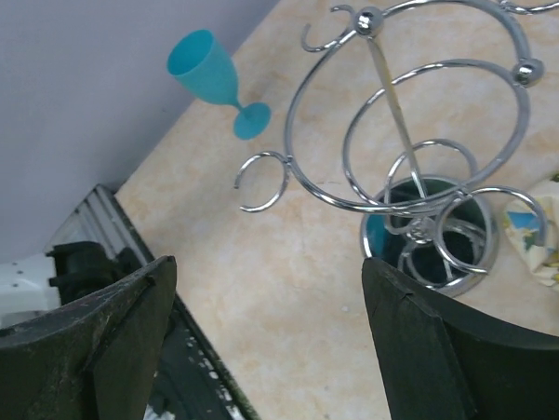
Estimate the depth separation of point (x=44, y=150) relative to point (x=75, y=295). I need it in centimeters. Estimated 21.3 centimeters.
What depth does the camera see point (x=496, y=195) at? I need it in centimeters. The depth is 39.8 centimeters.
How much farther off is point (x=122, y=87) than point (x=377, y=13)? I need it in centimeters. That's about 53.3 centimeters.
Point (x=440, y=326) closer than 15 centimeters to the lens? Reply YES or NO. YES
